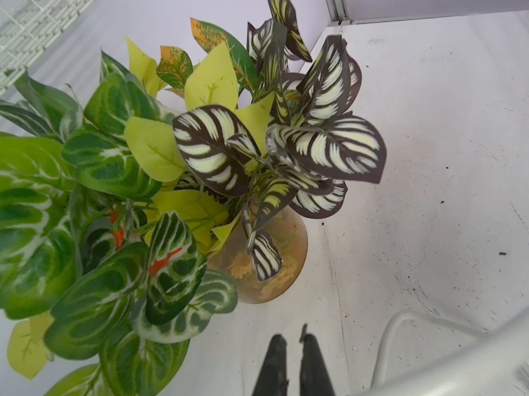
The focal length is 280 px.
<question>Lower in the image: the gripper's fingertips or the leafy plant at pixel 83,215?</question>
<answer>The gripper's fingertips are lower in the image.</answer>
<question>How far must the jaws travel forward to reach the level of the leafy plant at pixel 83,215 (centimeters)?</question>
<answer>About 6.6 cm, forward only.</answer>
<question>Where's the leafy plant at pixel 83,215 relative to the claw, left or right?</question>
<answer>My answer: left.</answer>
